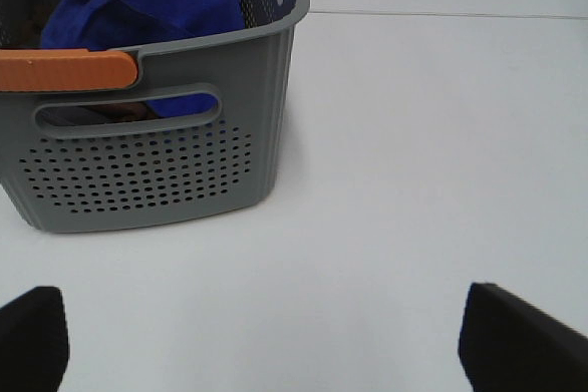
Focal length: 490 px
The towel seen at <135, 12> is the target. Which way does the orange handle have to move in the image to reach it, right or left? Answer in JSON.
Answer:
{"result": "right"}
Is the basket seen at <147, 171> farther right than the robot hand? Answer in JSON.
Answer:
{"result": false}
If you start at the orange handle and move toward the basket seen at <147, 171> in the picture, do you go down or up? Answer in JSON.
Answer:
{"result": "down"}
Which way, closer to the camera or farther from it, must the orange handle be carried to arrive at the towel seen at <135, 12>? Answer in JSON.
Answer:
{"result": "farther"}
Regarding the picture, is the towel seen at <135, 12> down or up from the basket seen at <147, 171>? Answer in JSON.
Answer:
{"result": "up"}
